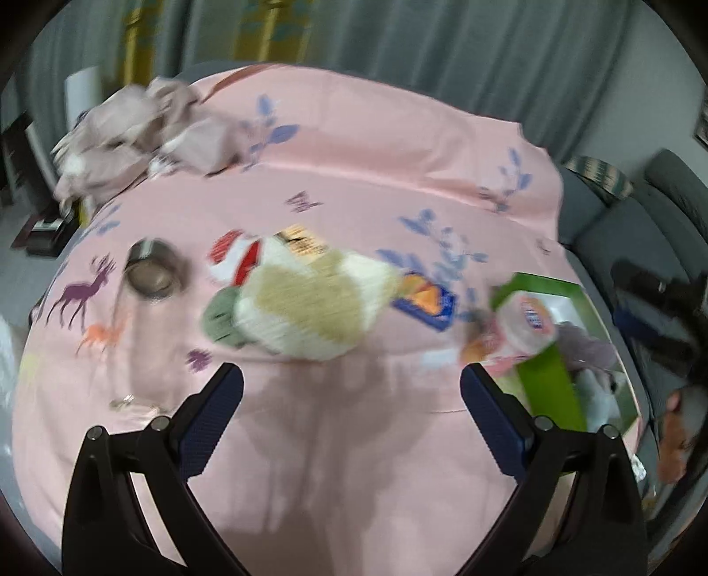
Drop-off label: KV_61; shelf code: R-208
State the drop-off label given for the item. KV_61
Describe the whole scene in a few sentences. A table covered with a pink cloth decorated with deer and blue leaves holds a white and pale green cloth, a metal cup, a blue packet and a green box with soft items inside. Two dark gripper fingers reach in from the bottom of the view. Behind the table are grey cushioned seating and grey curtains.
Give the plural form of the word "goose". Geese
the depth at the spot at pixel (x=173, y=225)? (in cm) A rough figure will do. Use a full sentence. The spot at pixel (x=173, y=225) appears at a camera distance of 30 centimetres.
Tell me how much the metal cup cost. The photo can't tell me its price.
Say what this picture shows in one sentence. A gripper with two dark fingers is positioned over a pink-covered table with a crumpled cloth, a metal cup, a packet and a green box on it.
